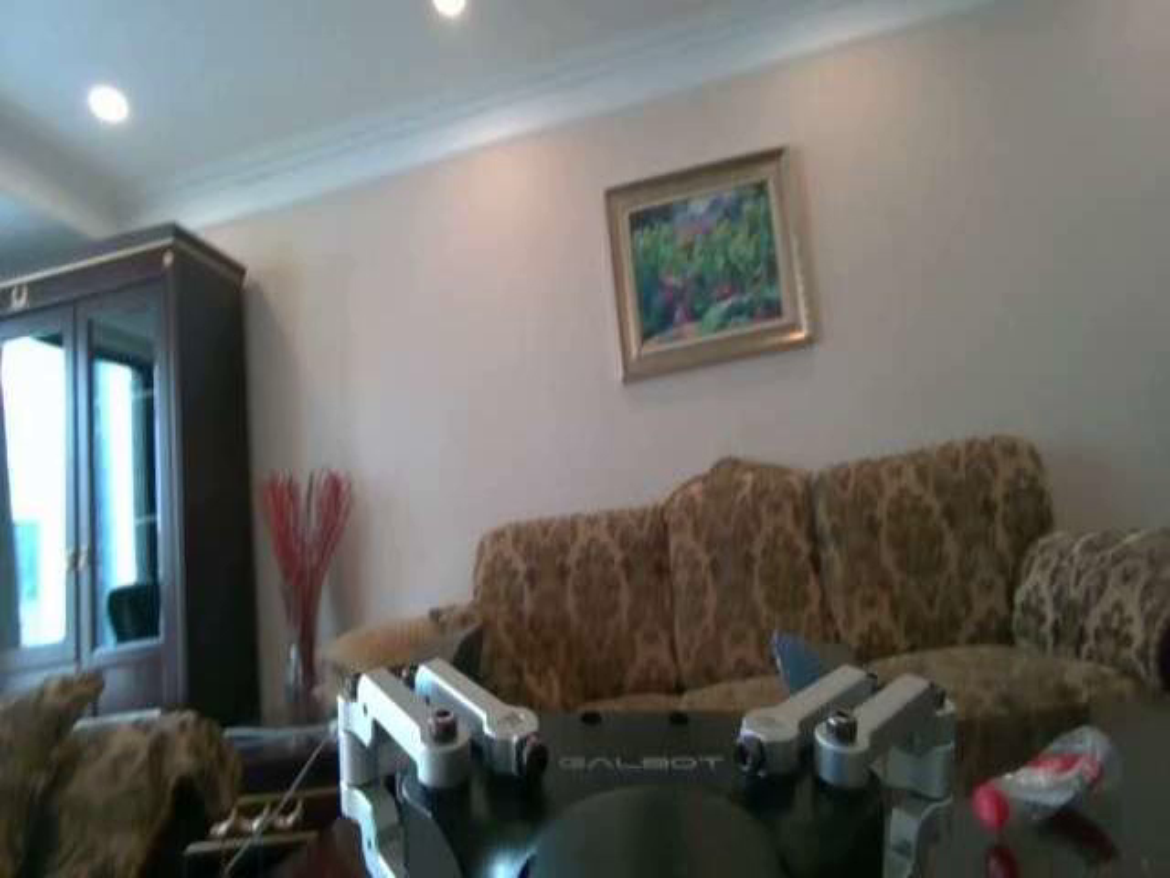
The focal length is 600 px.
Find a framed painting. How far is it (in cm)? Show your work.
Location: (708, 273)
Opposite edges: (617, 282), (800, 246)
Size in pixels = sqrt((800 - 617)**2 + (282 - 246)**2) = 187 px
Physical size ~ 77.9 cm
Distance from the camera = focal length * physical size / size in pixels = 600 * 77.9 / 187 = 249.9 cm
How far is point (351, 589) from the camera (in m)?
2.666
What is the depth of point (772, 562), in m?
2.081
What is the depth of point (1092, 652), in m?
1.498
